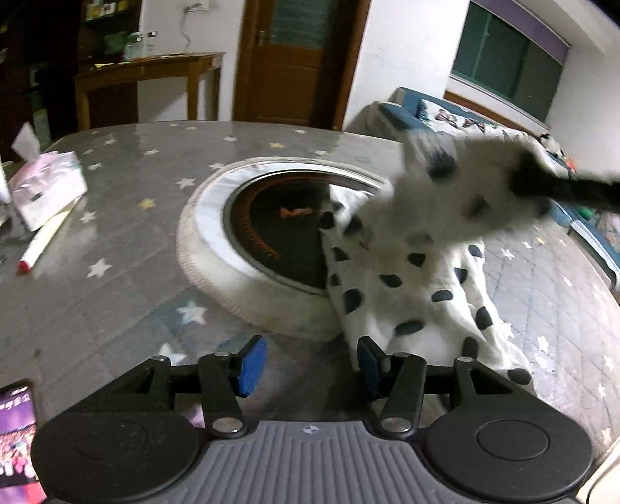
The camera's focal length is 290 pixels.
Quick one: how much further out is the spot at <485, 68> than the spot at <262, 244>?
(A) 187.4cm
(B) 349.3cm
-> (A) 187.4cm
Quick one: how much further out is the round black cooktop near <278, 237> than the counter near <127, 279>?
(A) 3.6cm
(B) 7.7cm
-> (B) 7.7cm
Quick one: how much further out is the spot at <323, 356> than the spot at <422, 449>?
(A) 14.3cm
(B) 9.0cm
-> (A) 14.3cm
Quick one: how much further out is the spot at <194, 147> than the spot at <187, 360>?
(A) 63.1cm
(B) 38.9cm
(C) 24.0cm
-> (C) 24.0cm
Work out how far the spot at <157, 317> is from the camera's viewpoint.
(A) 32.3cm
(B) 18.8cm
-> (B) 18.8cm
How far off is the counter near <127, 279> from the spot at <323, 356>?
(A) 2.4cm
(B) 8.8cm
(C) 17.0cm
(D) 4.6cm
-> (C) 17.0cm
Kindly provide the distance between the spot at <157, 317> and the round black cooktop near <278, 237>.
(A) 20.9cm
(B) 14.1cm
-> (B) 14.1cm
